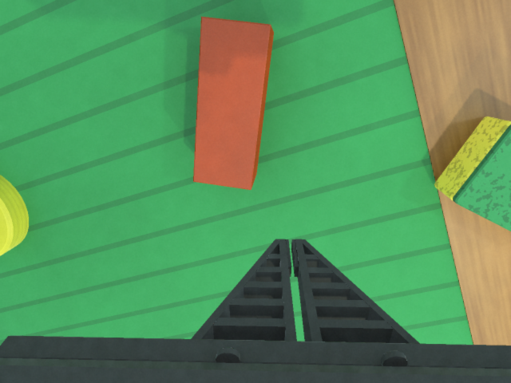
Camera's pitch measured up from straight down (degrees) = 21
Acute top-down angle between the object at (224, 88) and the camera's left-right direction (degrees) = 83
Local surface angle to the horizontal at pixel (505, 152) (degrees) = 0
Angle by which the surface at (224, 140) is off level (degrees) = 0
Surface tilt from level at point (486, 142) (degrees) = 89
